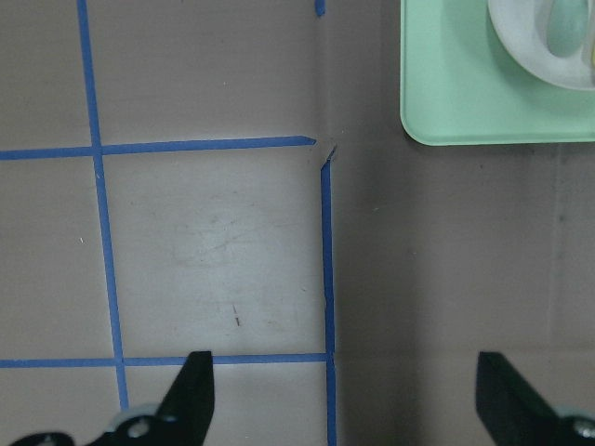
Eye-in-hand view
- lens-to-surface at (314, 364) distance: 49 cm.
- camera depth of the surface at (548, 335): 48 cm.
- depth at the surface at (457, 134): 45 cm.
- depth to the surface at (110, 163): 46 cm.
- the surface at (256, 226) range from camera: 47 cm.
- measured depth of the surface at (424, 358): 49 cm.
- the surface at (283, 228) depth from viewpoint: 47 cm.
